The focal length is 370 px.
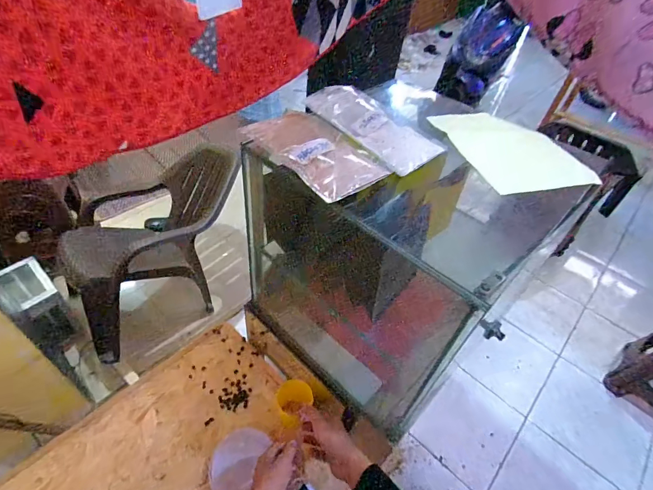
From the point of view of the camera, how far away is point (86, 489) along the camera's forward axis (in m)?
0.639

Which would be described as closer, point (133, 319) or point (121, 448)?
point (121, 448)

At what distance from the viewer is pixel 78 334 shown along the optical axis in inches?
58.22

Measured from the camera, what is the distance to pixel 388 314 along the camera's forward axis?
0.706 m

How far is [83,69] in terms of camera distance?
0.729m

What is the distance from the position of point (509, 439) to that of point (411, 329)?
3.831ft

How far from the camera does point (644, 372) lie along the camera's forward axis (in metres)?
1.915

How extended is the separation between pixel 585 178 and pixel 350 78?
119.7cm

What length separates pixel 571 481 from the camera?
1.392m

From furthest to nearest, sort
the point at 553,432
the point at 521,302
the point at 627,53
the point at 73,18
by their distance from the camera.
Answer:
the point at 521,302, the point at 553,432, the point at 627,53, the point at 73,18

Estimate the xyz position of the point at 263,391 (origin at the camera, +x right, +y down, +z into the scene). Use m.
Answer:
(-0.143, 0.324, 0.804)

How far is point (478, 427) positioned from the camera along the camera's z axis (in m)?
1.505

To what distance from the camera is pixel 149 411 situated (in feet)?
2.421

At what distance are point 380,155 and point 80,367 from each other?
1544mm

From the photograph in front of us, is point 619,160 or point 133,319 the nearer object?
point 133,319

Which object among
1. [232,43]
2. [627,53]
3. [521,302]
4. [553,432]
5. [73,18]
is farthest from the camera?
[521,302]

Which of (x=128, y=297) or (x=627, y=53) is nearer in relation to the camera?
(x=627, y=53)

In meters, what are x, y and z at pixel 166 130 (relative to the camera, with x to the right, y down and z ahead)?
(-0.428, -0.304, 0.944)

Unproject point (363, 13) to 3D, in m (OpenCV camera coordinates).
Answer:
(0.139, -0.901, 1.437)

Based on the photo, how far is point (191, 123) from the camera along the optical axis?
100.9 centimetres

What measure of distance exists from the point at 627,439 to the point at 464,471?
0.736m

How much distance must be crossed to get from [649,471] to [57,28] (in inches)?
92.13

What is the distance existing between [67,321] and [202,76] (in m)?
1.168
